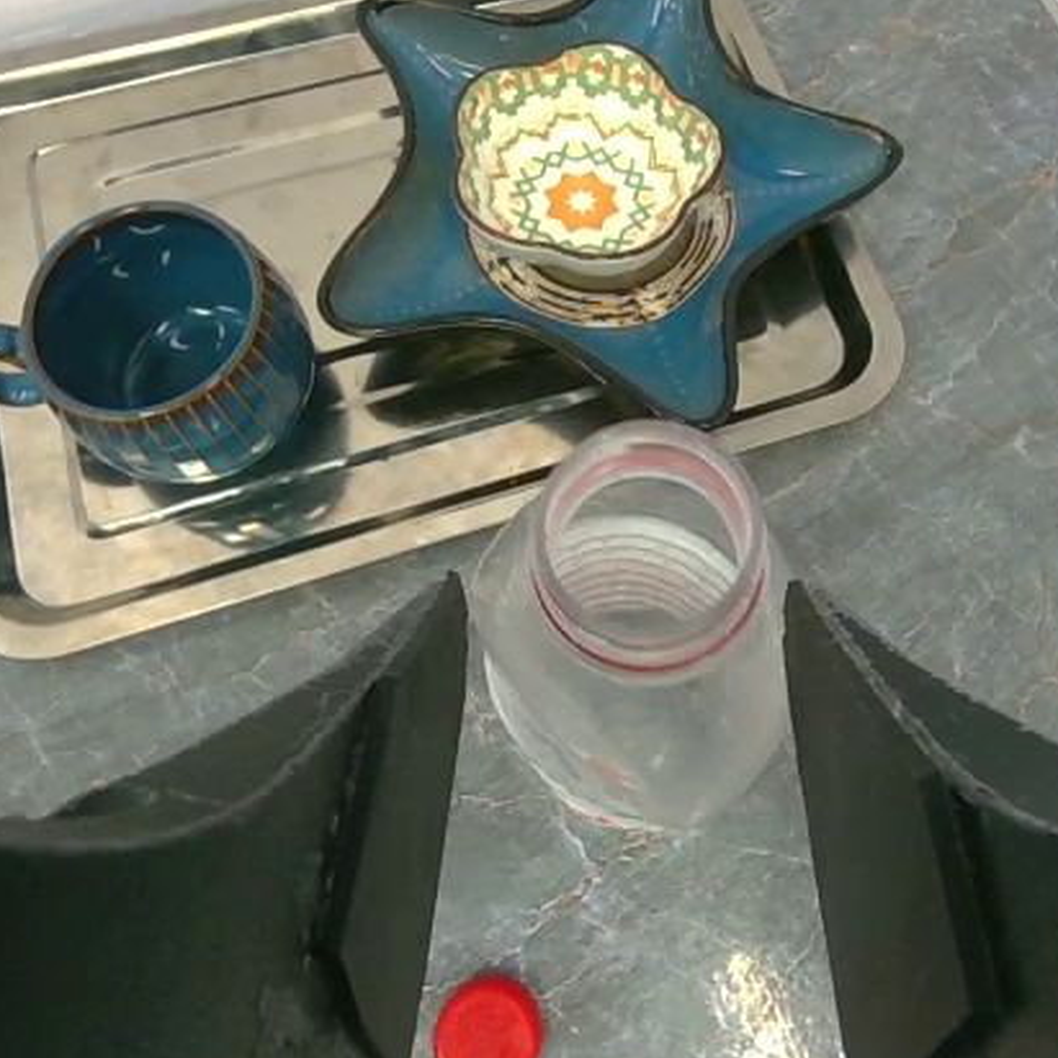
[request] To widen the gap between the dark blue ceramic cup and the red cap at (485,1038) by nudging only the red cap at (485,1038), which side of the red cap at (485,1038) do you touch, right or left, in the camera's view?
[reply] left
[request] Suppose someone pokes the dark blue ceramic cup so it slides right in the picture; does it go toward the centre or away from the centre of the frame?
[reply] toward the centre
